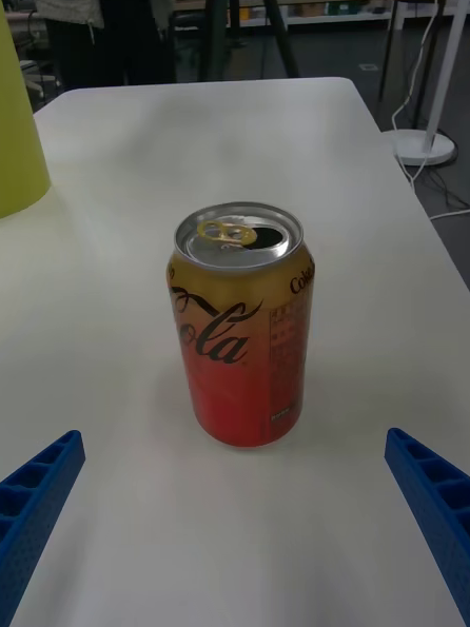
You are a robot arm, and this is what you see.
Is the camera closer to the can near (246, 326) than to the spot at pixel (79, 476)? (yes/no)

yes

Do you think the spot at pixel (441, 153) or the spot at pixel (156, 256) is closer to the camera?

the spot at pixel (156, 256)

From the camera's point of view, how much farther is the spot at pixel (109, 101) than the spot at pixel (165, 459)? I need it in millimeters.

583mm

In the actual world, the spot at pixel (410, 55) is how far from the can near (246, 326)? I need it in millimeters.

4604mm

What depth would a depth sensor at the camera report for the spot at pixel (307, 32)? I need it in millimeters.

4882mm

